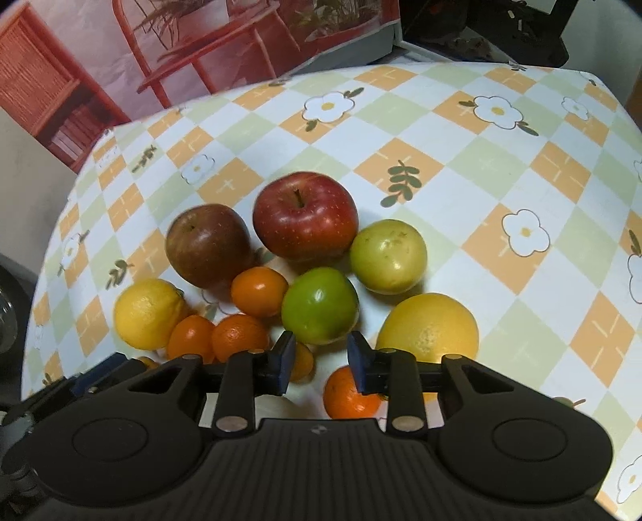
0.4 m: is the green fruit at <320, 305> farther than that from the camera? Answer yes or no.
No
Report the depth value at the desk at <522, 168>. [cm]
I'd say 20.8 cm.
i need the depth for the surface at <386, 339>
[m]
I'd estimate 0.144 m.
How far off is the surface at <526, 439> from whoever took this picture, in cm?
4.2 cm from the camera.
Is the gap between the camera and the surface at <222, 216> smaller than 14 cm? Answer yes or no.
No
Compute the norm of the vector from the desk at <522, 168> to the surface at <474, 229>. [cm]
Just about 8.5 cm.
